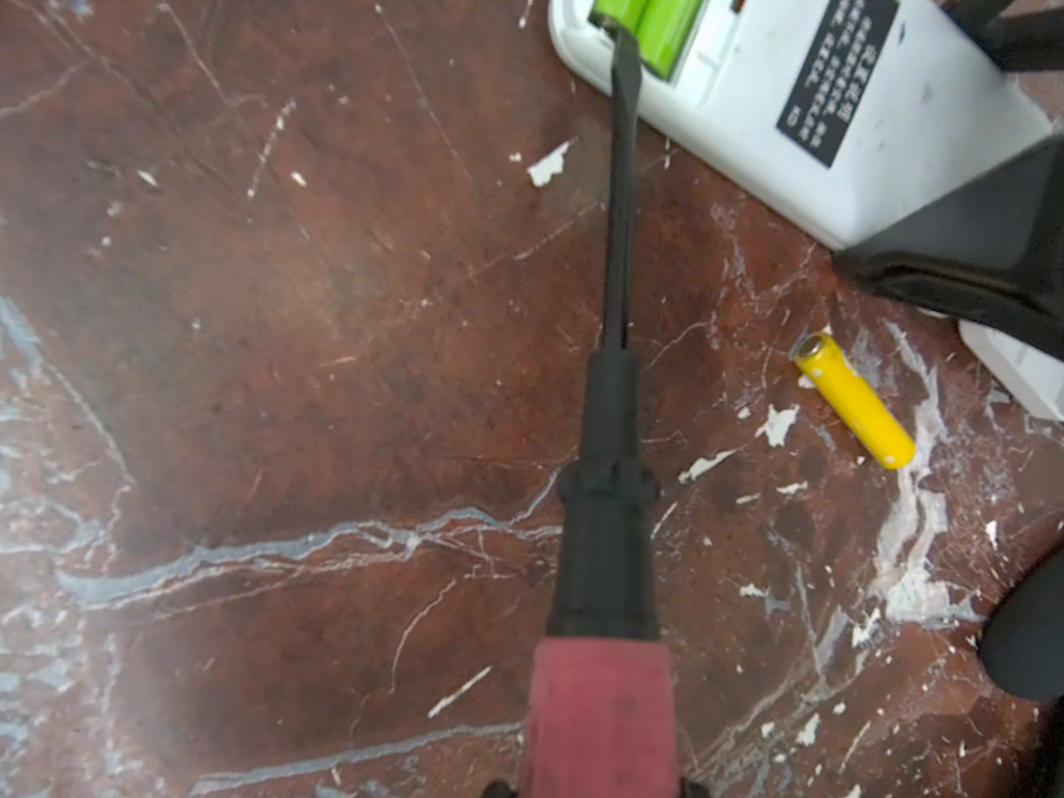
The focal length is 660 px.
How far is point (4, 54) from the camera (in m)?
0.10
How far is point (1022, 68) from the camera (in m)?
0.16
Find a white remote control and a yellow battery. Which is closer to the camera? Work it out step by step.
White remote control: pixel (786, 55), depth: about 13.9 cm
Yellow battery: pixel (853, 413), depth: about 17.1 cm
Comparison: 13.9 < 17.1
Closer to the camera: white remote control
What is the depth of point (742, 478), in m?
0.17
